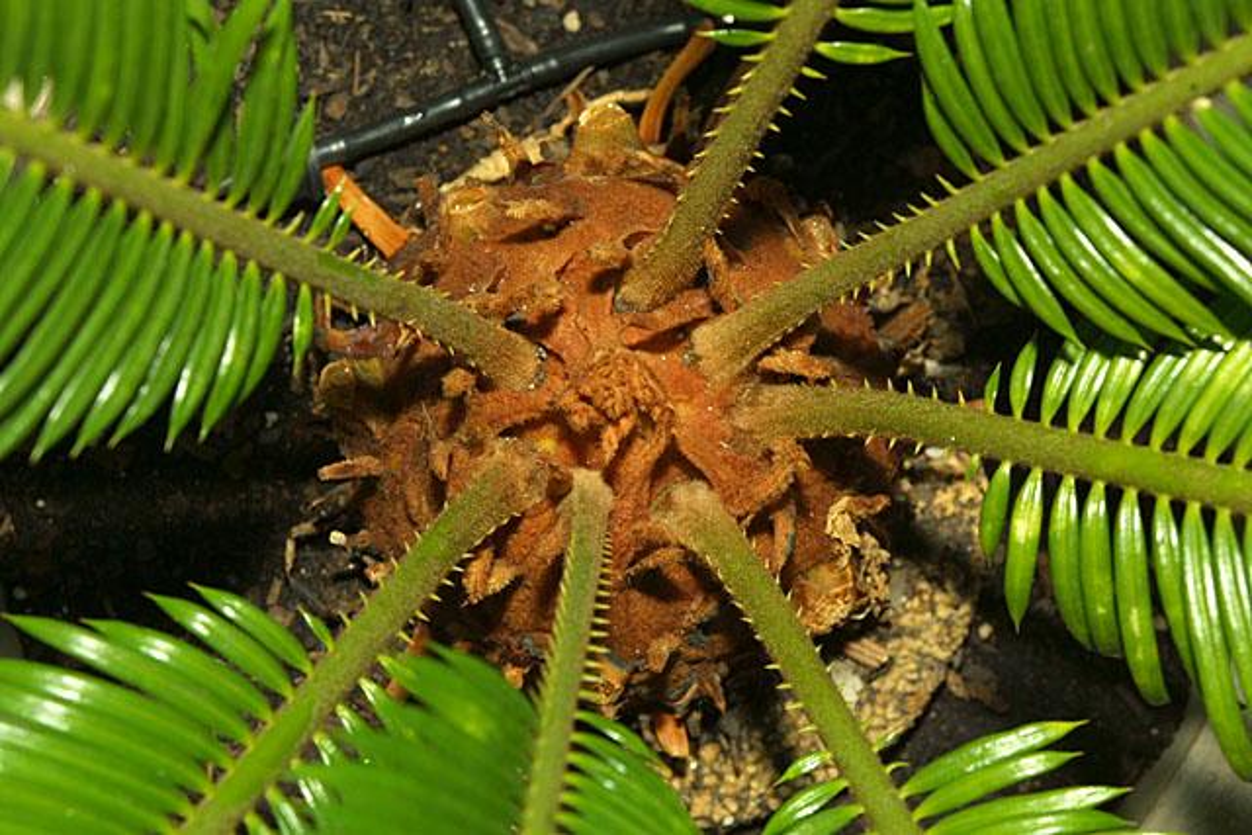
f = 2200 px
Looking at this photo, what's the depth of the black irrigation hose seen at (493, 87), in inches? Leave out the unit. 21.0
